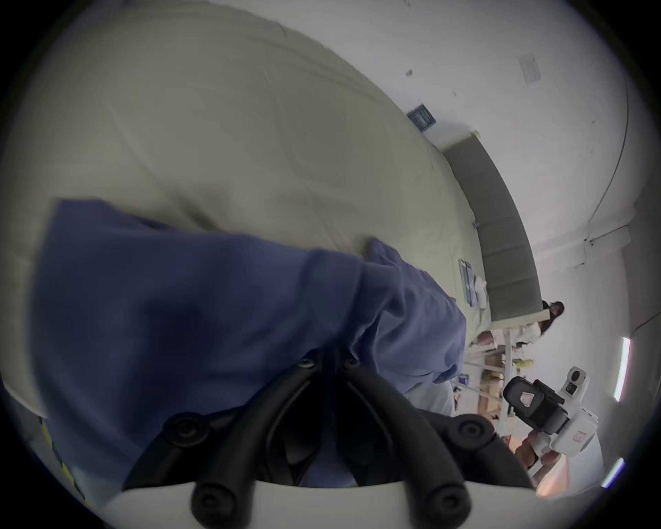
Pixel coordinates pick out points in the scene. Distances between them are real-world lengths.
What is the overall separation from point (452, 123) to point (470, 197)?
1.872ft

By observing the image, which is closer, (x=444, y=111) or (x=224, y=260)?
(x=224, y=260)

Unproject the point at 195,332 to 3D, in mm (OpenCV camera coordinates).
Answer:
(-86, 43, 100)

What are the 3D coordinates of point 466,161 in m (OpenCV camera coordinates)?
(0.789, -0.606, 0.859)

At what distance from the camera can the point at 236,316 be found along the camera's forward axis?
111 millimetres

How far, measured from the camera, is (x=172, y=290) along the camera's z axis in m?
0.097

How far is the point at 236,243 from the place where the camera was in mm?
119

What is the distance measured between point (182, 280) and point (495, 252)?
1.070 m

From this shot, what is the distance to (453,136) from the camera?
3.082 ft

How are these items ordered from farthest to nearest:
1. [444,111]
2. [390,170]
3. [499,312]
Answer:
[444,111] → [499,312] → [390,170]

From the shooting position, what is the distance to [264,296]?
4.69 inches

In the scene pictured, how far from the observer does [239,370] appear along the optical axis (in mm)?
105

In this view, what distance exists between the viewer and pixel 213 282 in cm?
10.9

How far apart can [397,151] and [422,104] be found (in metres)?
0.881

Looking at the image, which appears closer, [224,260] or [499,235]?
[224,260]

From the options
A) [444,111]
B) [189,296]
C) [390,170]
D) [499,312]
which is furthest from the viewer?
[444,111]

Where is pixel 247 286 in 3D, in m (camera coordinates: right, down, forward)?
(-0.053, 0.013, 0.116)

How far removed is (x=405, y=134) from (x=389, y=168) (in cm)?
35.5

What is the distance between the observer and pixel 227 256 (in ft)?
0.374

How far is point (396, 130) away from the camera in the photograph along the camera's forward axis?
465mm

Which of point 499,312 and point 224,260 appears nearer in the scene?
point 224,260

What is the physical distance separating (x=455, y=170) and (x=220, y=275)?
4.097 ft
